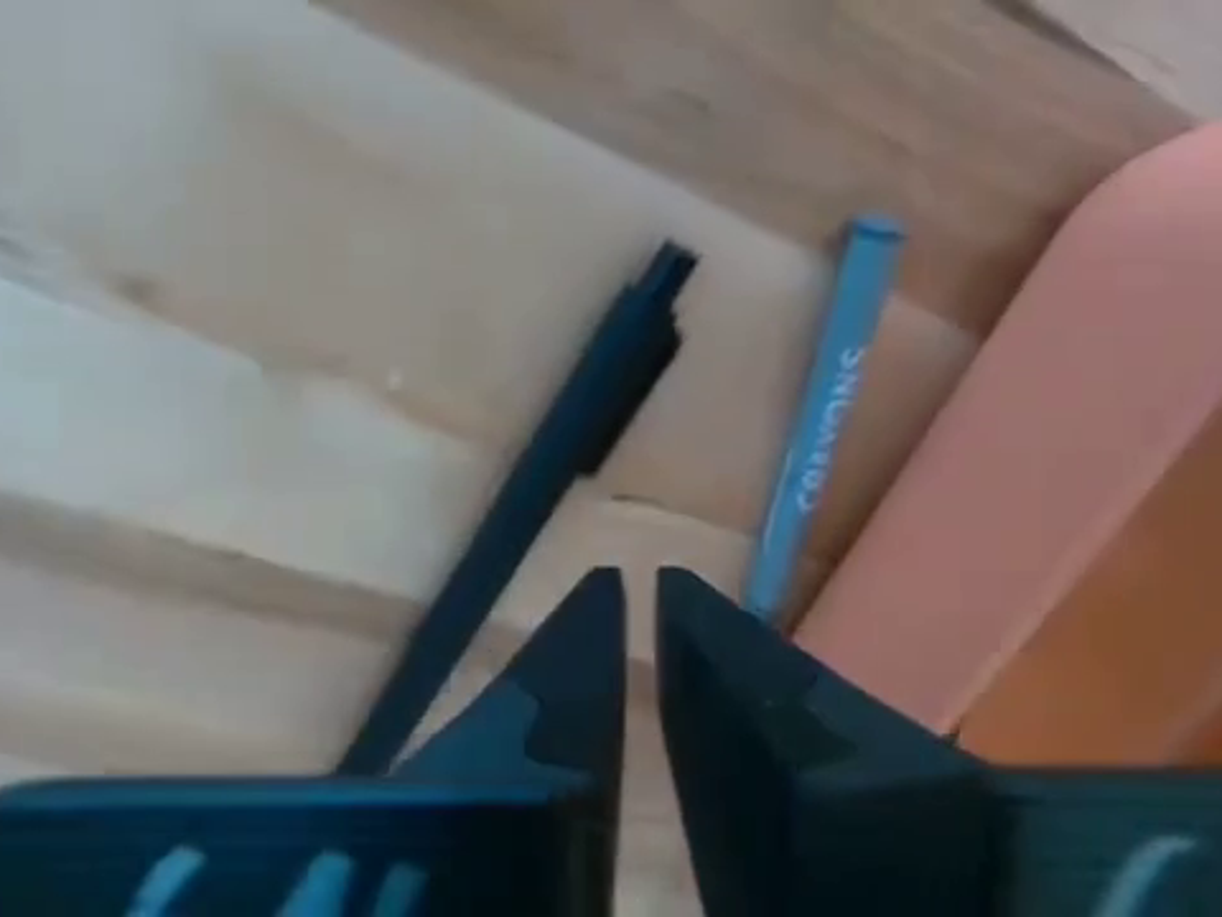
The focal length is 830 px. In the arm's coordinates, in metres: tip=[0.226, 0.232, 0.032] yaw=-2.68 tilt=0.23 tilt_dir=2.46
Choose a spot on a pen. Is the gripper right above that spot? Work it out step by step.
Pen: pixel (530, 497)
Going straight down, the gripper lands at: (607, 443)
Error right in the picture ~ -0.013 m
Error up in the picture ~ -0.009 m
Picture right, in the arm's axes = (cos(yaw), sin(yaw)) = (cos(-2.68), sin(-2.68)) = (-0.895, -0.445)
Picture up, in the arm's axes = (-sin(yaw), cos(yaw)) = (0.445, -0.895)
Move = error right * picture right + error up * picture up = -0.013 * (-0.895, -0.445) + (-0.009) * (0.445, -0.895) = (0.008, 0.014) m
Target = tip + move = (0.226, 0.232) + (0.008, 0.014) = (0.234, 0.246) m
Distance to move = sqrt(0.008**2 + 0.014**2) = 0.016 m
Lined up (within 0.02 m)? 0.016 < 0.02, so yes
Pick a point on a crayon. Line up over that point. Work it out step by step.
Crayon: pixel (821, 472)
Going straight down, the gripper lands at: (607, 443)
Error right in the picture ~ 0.042 m
Error up in the picture ~ -0.012 m
Picture right, in the arm's axes = (cos(yaw), sin(yaw)) = (cos(-2.68), sin(-2.68)) = (-0.895, -0.445)
Picture up, in the arm's axes = (-sin(yaw), cos(yaw)) = (0.445, -0.895)
Move = error right * picture right + error up * picture up = 0.042 * (-0.895, -0.445) + (-0.012) * (0.445, -0.895) = (-0.043, -0.008) m
Target = tip + move = (0.226, 0.232) + (-0.043, -0.008) = (0.183, 0.224) m
Distance to move = sqrt((-0.043)**2 + (-0.008)**2) = 0.044 m
Lined up before the move (within 0.02 m)? 0.044 >= 0.02, so no
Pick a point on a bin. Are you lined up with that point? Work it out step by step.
Bin: pixel (1129, 436)
Going straight down, the gripper lands at: (607, 443)
Error right in the picture ~ 0.063 m
Error up in the picture ~ 0.020 m
Picture right, in the arm's axes = (cos(yaw), sin(yaw)) = (cos(-2.68), sin(-2.68)) = (-0.895, -0.445)
Picture up, in the arm's axes = (-sin(yaw), cos(yaw)) = (0.445, -0.895)
Move = error right * picture right + error up * picture up = 0.063 * (-0.895, -0.445) + 0.020 * (0.445, -0.895) = (-0.047, -0.046) m
Target = tip + move = (0.226, 0.232) + (-0.047, -0.046) = (0.179, 0.186) m
Distance to move = sqrt((-0.047)**2 + (-0.046)**2) = 0.066 m
Lined up (within 0.02 m)? 0.066 >= 0.02, so no
